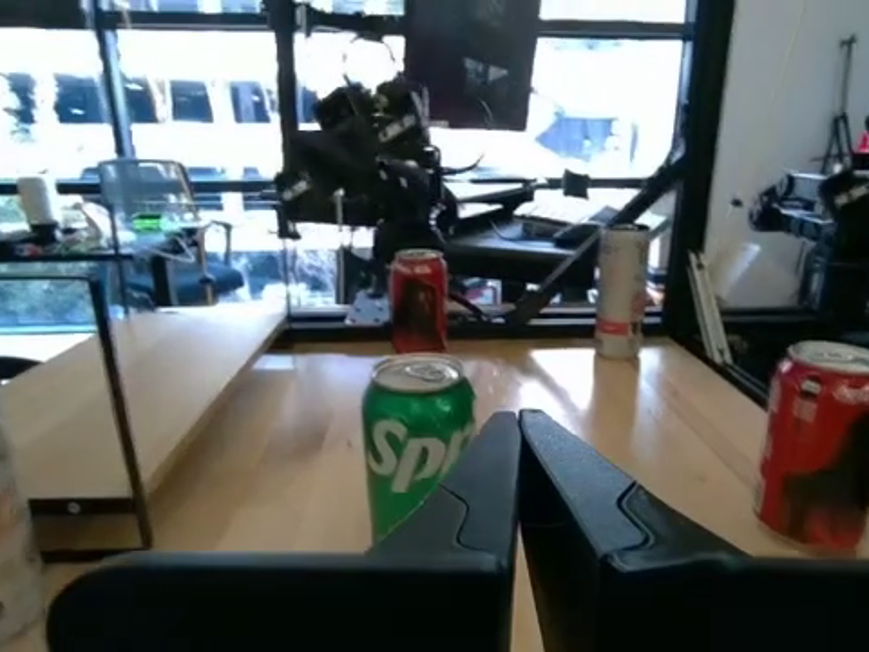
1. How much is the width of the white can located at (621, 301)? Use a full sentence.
The physical width of the white can located at (621, 301) comes out to 5 centimeters.
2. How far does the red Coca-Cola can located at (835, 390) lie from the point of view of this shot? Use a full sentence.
The red Coca-Cola can located at (835, 390) is at a depth of 34 centimeters.
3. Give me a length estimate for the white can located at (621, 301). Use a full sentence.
The longest side of the white can located at (621, 301) is approximately 15 centimeters.
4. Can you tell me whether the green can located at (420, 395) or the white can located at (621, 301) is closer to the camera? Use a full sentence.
Between the green can located at (420, 395) and the white can located at (621, 301), the lens is nearest to the green can.
